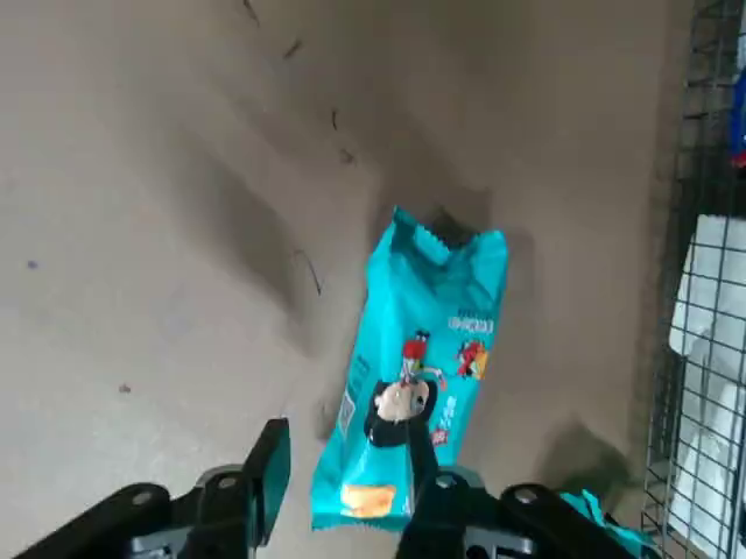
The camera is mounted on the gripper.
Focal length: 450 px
Prompt: Figure out whether the teal-blue crinkly chip bag near (415,389) lies left or right of the hand.
Response: Right.

Prompt: In the wrist-mounted camera's frame, is an up or a down shift needed to point at the teal-blue crinkly chip bag near (415,389)?
Response: Up.

Prompt: What's the distance to the teal-blue crinkly chip bag near (415,389) from the camera position? [inches] No need to be exact.
Response: ~6 inches.

